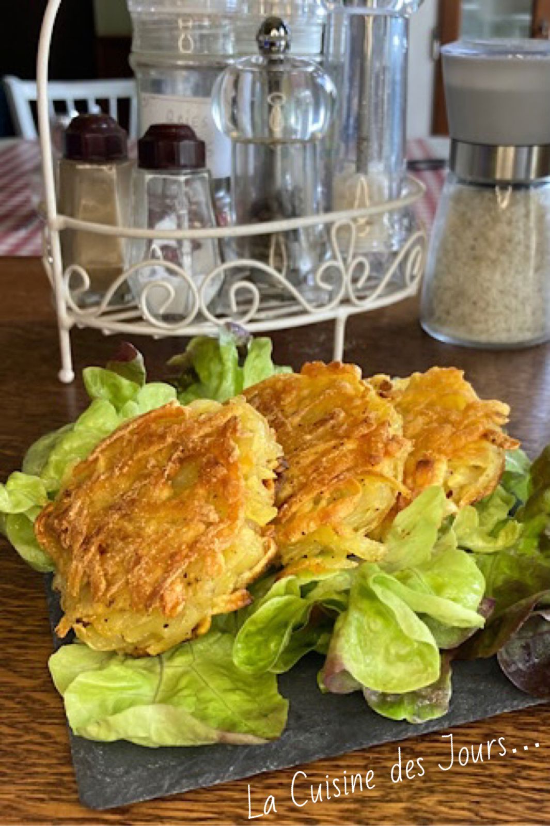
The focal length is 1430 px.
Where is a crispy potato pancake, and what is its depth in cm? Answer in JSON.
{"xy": [165, 526], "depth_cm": 46.8}
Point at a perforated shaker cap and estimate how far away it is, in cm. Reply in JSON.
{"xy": [171, 148], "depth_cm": 65.4}
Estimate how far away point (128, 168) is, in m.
0.719
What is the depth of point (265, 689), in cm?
45.1
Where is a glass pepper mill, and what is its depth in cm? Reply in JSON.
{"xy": [277, 154], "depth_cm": 70.4}
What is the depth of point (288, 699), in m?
0.456
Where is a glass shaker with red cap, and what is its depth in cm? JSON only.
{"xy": [173, 210], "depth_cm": 69.0}
